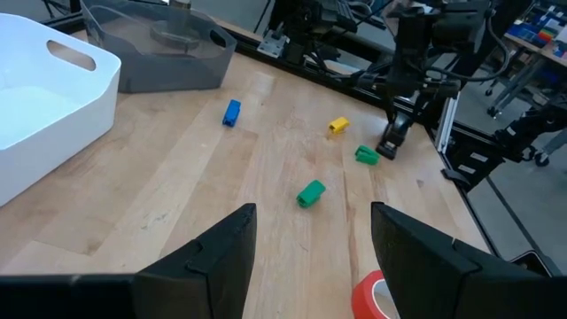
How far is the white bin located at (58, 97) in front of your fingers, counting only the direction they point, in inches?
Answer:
10.0 in
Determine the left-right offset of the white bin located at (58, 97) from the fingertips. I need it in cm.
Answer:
Left by 28.8 cm
